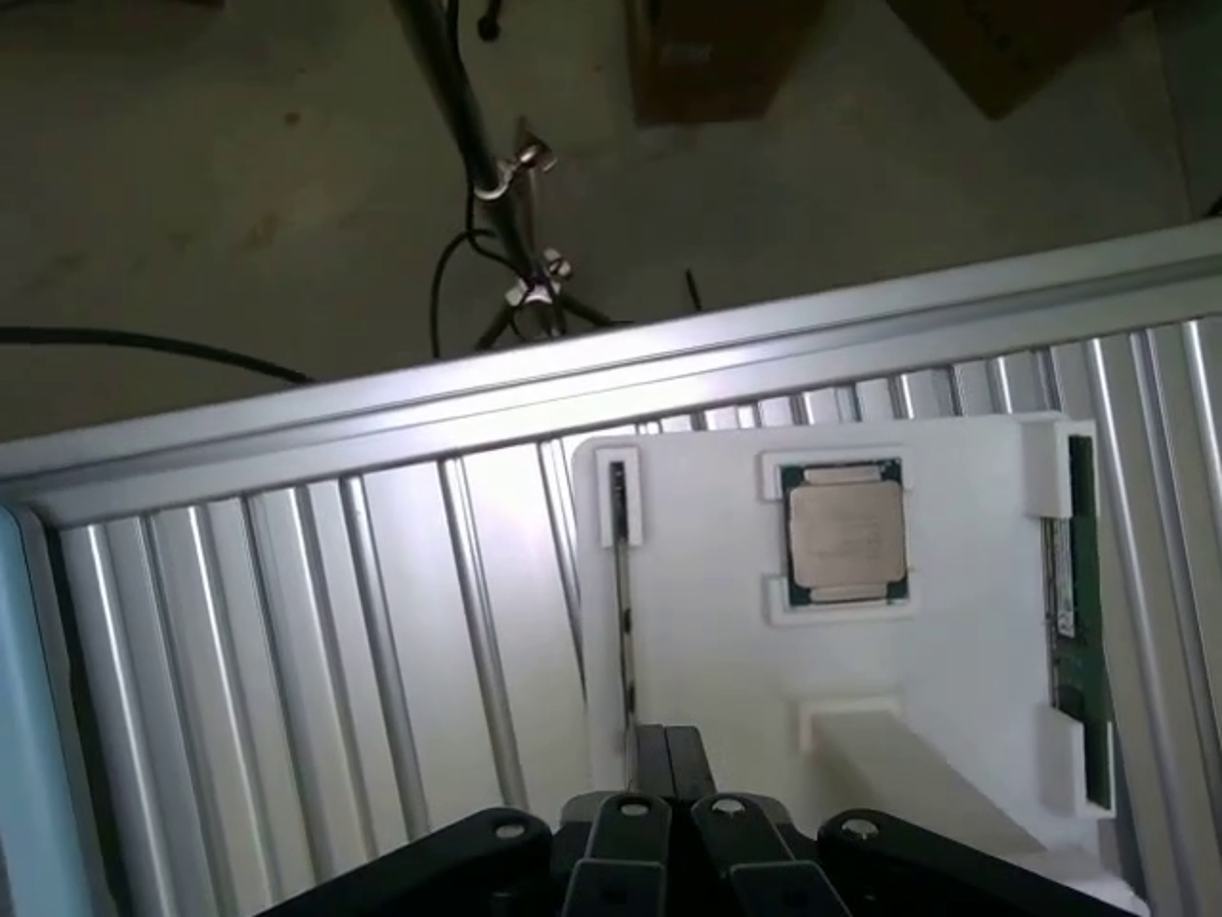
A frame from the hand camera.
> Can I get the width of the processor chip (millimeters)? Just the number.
43
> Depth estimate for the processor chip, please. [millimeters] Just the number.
276
